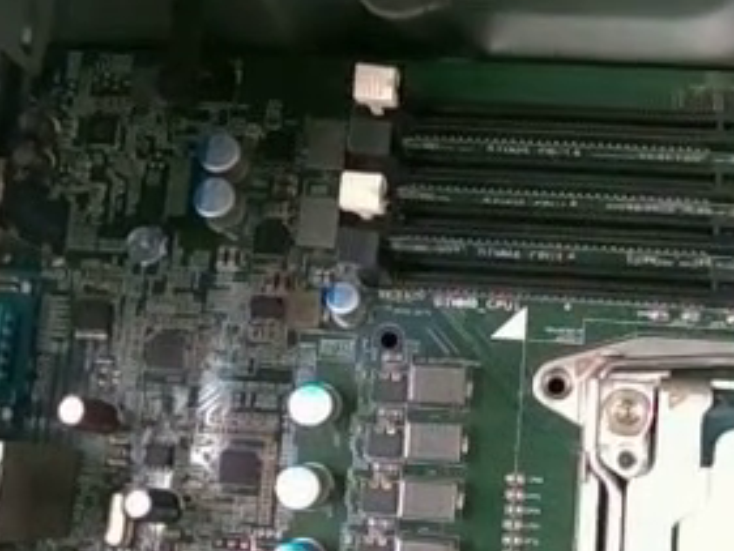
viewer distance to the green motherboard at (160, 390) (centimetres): 20.4
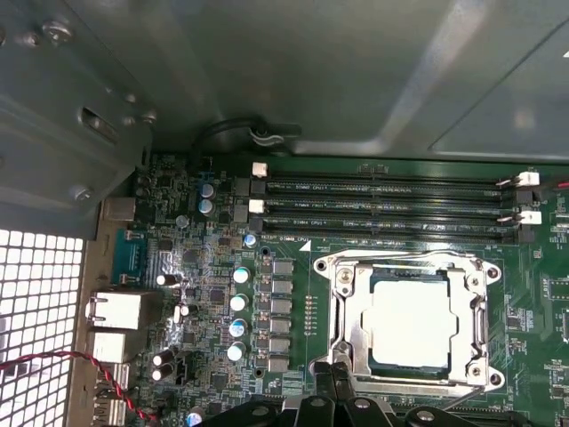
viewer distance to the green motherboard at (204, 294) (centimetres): 20.1
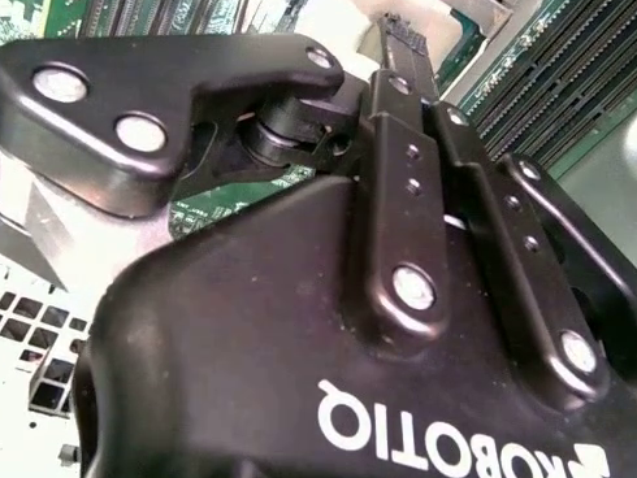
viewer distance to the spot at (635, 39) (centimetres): 14.9
